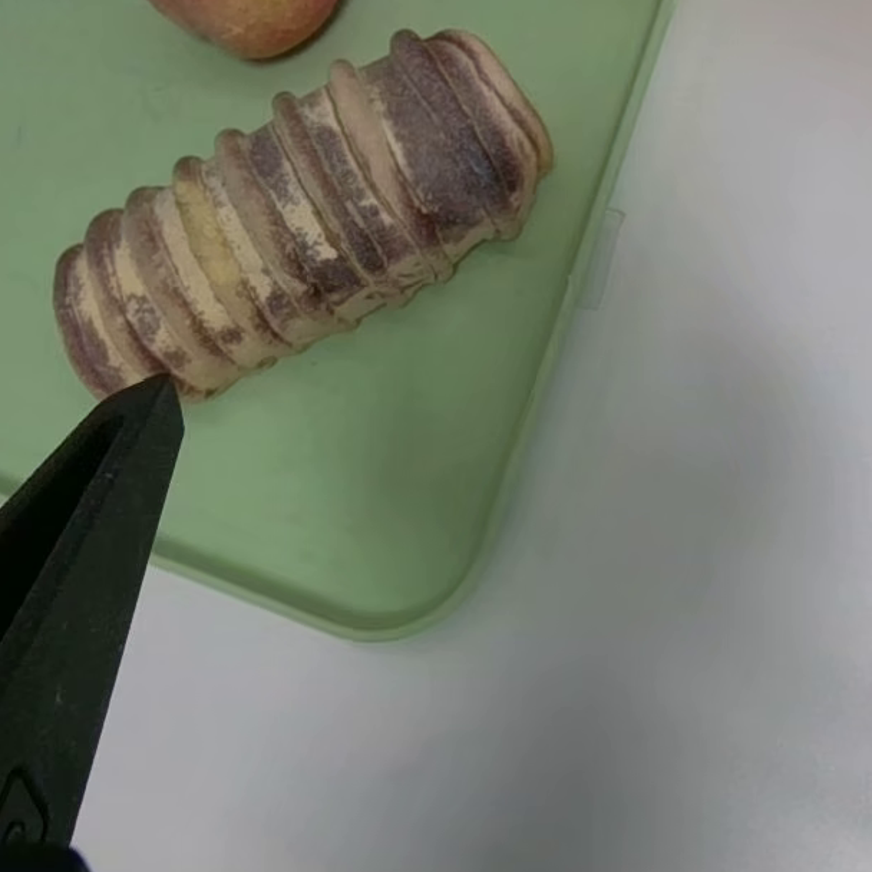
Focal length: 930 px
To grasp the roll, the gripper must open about 0.064 m.
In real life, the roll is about 0.149 m long.
